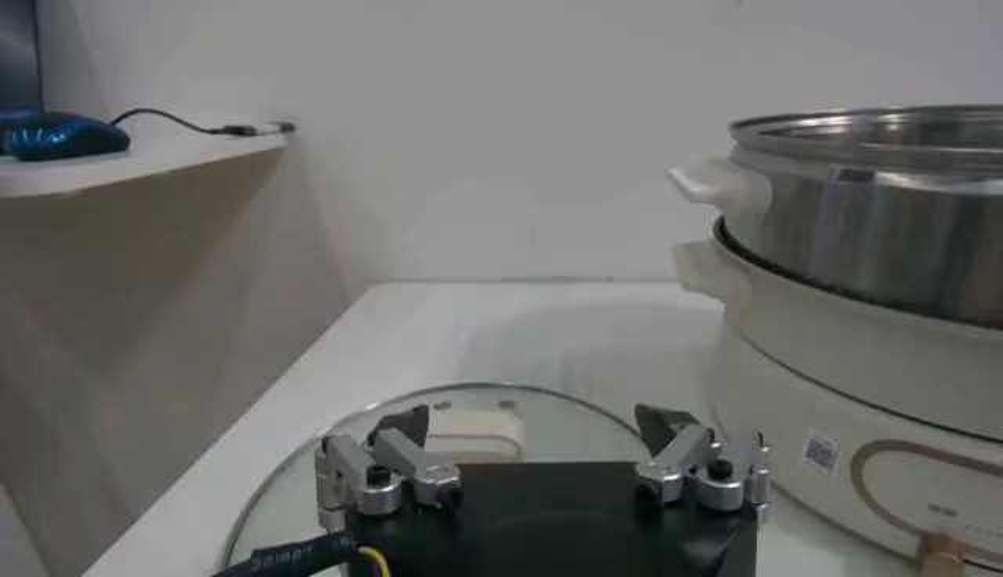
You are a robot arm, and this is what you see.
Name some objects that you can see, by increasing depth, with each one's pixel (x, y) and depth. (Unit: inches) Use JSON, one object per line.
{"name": "stainless steel steamer pot", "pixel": [901, 209], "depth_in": 8.9}
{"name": "white electric cooker", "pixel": [886, 424], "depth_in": 10.0}
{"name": "blue computer mouse", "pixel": [44, 135], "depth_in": 16.9}

